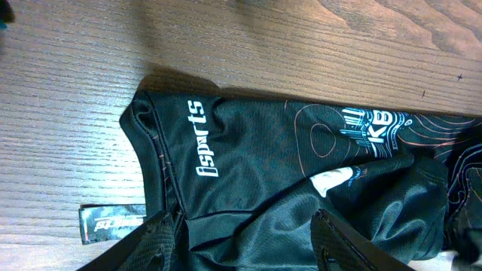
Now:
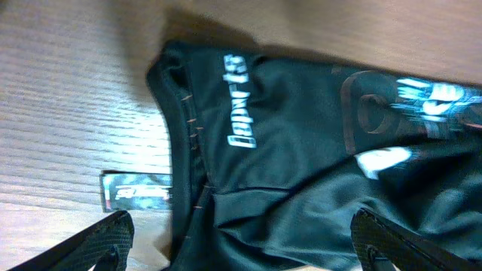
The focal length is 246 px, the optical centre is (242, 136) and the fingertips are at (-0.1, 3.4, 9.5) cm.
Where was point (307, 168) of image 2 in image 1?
[268, 191]
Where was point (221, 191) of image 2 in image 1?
[192, 217]
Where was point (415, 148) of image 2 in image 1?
[361, 167]
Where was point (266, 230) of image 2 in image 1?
[237, 250]
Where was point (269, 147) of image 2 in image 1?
[232, 175]
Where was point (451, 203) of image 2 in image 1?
[398, 213]
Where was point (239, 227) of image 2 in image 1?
[212, 249]
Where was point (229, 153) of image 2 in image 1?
[196, 182]
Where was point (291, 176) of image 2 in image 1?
[255, 199]
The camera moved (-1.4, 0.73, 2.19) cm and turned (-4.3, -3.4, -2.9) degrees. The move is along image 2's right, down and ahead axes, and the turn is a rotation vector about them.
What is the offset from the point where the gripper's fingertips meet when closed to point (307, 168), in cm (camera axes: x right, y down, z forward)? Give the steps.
Match in image 1: (268, 191)
Lens distortion: small
Corrected for the turn = (268, 191) rotated by (4.3, 3.4, 2.9) degrees = (280, 174)
Disparity in x = 280 - 307 = -27 px
Pixels from centre = 280 - 242 = 38 px
Depth = (focal length * move right - pixels from centre * move ahead) / disparity = (246 * (-1.4) - 38 * 2.19) / (-27) = (-344.4 - 83.22) / (-27) = -427.62 / (-27) = 15.8 cm
Right of the camera = (x - centre x) * depth / focal length = (307 - 242) * 15.8 / 246 = 4.2 cm
Down from the camera = (y - centre y) * depth / focal length = (168 - 136) * 15.8 / 246 = 2.1 cm
From the fingertips = (right, down, depth) - fingertips = (4.2, 2.1, 15.8) - (-0.1, 3.4, 9.5) = (4.3, -1.3, 6.3) cm
Between the fingers? no
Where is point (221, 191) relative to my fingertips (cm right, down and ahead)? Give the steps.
Match in image 1: (192, 217)
Lens distortion: small
Corrected for the turn = (192, 217) rotated by (4.3, 3.4, 2.9) degrees = (204, 194)
Disparity in x = 204 - 221 = -17 px
Pixels from centre = 204 - 242 = -38 px
Depth = (focal length * move right - pixels from centre * move ahead) / disparity = (246 * (-1.4) - (-38) * 2.19) / (-17) = (-344.4 - (-83.22)) / (-17) = -261.18 / (-17) = 15.4 cm
Right of the camera = (x - centre x) * depth / focal length = (221 - 242) * 15.4 / 246 = -1.3 cm
Down from the camera = (y - centre y) * depth / focal length = (191 - 136) * 15.4 / 246 = 3.4 cm
From the fingertips = (right, down, depth) - fingertips = (-1.3, 3.4, 15.4) - (-0.1, 3.4, 9.5) = (-1.2, 0.0, 5.9) cm
Between the fingers? no
